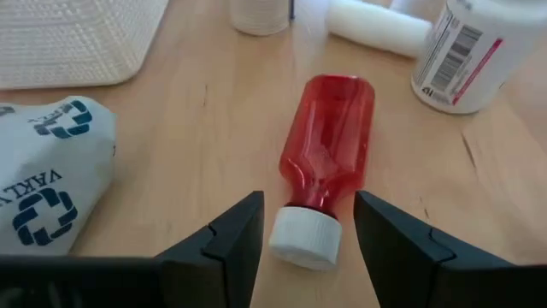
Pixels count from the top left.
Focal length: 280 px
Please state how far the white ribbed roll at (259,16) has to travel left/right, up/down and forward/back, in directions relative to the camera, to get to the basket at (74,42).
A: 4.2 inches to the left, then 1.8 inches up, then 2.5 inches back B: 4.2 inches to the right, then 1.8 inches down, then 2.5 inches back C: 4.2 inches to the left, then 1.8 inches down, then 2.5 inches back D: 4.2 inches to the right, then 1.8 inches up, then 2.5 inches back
C
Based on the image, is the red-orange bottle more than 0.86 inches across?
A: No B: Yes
B
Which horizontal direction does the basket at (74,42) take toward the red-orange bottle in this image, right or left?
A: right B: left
A
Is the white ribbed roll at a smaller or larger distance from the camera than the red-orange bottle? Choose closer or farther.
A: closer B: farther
B
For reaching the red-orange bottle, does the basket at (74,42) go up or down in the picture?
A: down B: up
A
